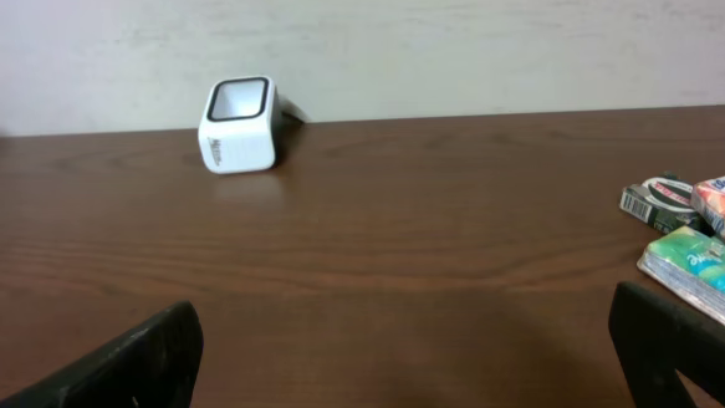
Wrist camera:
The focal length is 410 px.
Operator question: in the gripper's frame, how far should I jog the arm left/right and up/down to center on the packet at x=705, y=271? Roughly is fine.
Shift 0.21 meters to the right and 0.10 meters down.

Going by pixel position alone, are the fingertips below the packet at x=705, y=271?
Yes.

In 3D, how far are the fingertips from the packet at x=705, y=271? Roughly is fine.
0.28 meters from the fingertips.

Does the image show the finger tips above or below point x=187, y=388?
The finger tips appear above point x=187, y=388 in the image.

